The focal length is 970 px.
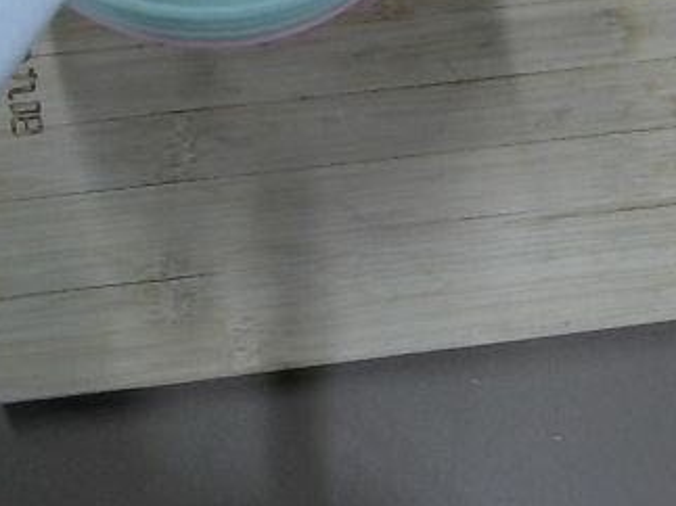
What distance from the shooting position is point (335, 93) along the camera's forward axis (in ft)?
1.030

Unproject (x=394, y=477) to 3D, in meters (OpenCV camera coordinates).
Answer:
(0.019, 0.075, 0.326)

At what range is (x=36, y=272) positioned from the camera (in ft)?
1.040

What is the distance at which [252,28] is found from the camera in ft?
0.729

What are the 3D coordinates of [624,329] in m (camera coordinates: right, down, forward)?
(0.096, 0.026, 0.323)

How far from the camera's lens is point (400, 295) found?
1.043 ft

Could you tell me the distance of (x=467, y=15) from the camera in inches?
12.32

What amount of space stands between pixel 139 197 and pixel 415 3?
0.361 ft

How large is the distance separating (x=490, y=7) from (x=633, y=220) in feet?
0.279

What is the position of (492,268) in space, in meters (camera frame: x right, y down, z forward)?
(0.051, 0.005, 0.318)

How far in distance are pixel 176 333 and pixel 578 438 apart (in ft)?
0.452

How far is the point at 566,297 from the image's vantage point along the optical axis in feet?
1.045

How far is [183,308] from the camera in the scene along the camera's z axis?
1.042 ft

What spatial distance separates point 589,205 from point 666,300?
0.134ft

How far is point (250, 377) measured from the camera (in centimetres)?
32.5

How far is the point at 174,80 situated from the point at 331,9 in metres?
0.100

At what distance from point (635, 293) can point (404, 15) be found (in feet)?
0.392

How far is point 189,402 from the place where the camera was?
326 mm
